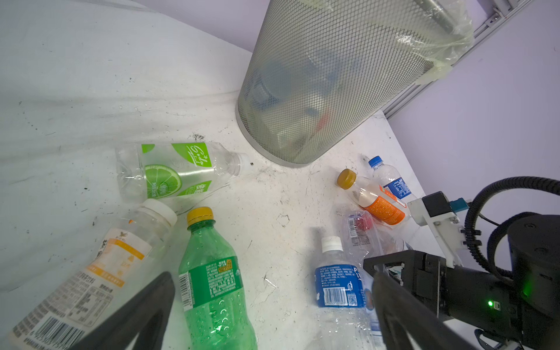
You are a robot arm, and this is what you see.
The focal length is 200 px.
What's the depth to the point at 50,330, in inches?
5.3 in.
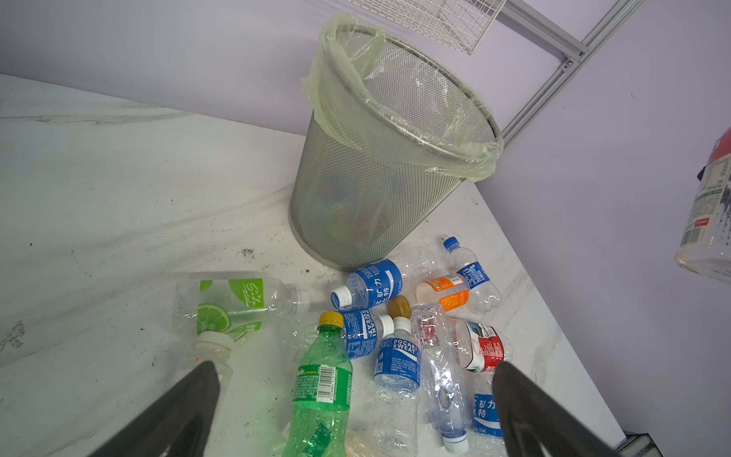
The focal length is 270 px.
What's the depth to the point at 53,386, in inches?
10.4 in.
